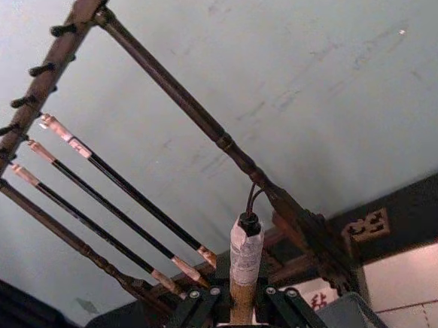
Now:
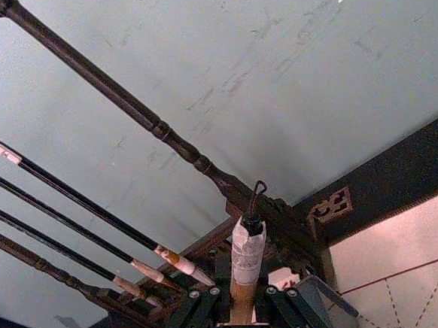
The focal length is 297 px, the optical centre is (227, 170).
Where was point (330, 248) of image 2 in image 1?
[365, 267]
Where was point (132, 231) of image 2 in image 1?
[179, 230]
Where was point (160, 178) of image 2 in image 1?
[200, 180]
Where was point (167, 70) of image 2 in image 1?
[223, 81]
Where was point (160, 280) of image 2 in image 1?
[197, 278]
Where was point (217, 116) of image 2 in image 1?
[265, 128]
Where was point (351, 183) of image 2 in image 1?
[388, 205]
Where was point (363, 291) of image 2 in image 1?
[398, 313]
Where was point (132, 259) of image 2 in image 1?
[173, 255]
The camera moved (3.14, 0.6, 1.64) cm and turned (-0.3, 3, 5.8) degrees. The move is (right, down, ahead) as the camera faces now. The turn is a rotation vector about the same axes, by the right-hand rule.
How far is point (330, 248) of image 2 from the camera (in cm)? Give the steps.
Match in image 1: (365, 267)
Lens distortion: small
Without the rotation = (365, 267) rotated by (0.3, -3, -5.8) degrees = (355, 250)
Disparity in x = 355 − 330 = 25 px
Pixels from centre = 355 − 227 = 128 px
Depth = (focal length × move right − pixels from centre × move ahead) / disparity = (297 × 3.14 − 128 × 1.64) / 25 = (932.58 − 209.92) / 25 = 722.66 / 25 = 28.9 cm
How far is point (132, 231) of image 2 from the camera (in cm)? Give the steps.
Match in image 1: (179, 230)
Lens distortion: small
Without the rotation = (179, 230) rotated by (0.3, -3, -5.8) degrees = (169, 234)
Disparity in x = 169 − 132 = 37 px
Pixels from centre = 169 − 227 = -58 px
Depth = (focal length × move right − pixels from centre × move ahead) / disparity = (297 × 3.14 − (-58) × 1.64) / 37 = (932.58 − (-95.12)) / 37 = 1027.7 / 37 = 27.8 cm
